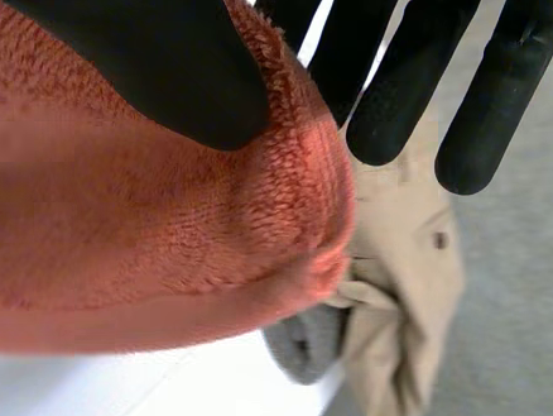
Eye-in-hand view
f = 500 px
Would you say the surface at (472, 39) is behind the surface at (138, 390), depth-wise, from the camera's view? yes
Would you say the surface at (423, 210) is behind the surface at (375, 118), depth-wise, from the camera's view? yes
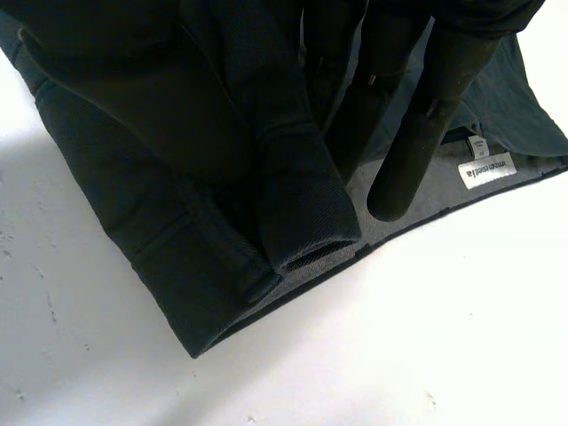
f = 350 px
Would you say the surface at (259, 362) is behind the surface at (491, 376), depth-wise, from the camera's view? no
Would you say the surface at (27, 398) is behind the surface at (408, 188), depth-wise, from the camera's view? no
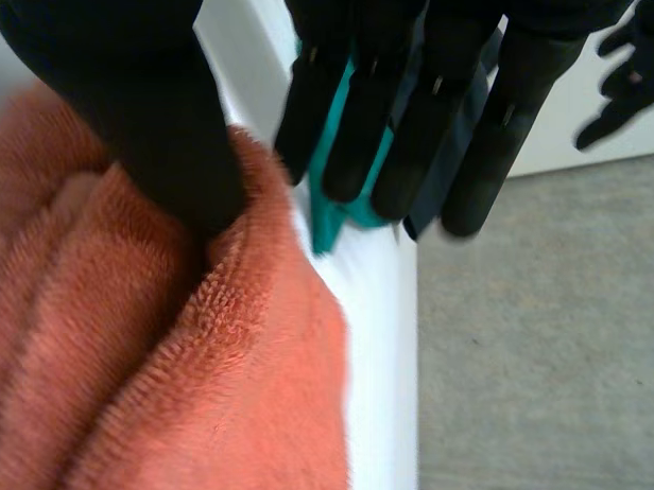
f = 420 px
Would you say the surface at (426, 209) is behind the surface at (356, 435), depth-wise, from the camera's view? yes
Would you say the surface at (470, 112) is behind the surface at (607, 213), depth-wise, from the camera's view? no
